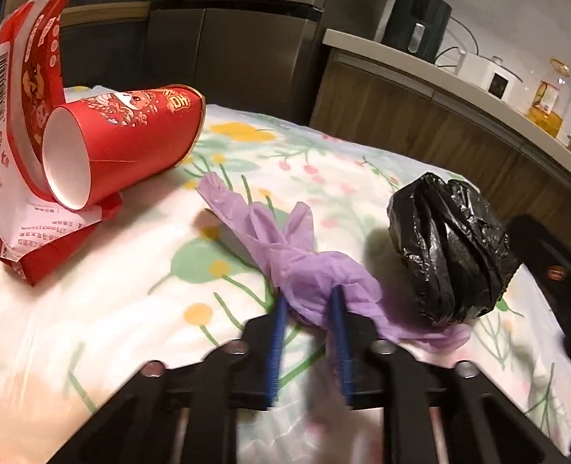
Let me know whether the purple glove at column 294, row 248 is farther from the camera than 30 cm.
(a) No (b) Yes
a
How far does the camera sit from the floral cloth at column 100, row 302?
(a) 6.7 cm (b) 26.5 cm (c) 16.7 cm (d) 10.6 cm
d
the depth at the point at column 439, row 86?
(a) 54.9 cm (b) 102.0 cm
a
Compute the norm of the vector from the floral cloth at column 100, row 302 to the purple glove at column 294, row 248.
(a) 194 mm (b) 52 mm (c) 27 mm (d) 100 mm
d
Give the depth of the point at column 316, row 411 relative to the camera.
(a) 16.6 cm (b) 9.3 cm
b
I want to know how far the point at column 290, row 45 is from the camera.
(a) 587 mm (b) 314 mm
a
